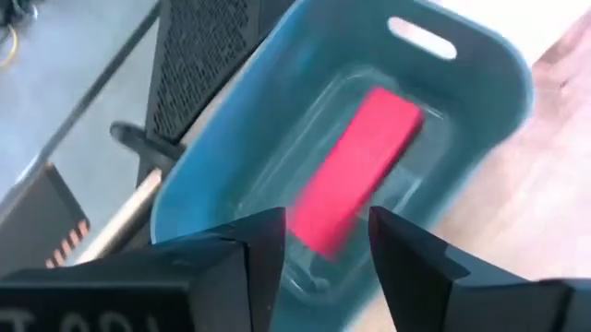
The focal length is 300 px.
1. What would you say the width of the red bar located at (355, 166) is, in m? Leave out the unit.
0.033
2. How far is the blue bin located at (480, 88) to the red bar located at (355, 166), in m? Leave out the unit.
0.068
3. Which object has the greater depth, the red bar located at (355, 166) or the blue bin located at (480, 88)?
red bar
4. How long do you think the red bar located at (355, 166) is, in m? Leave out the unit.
0.095
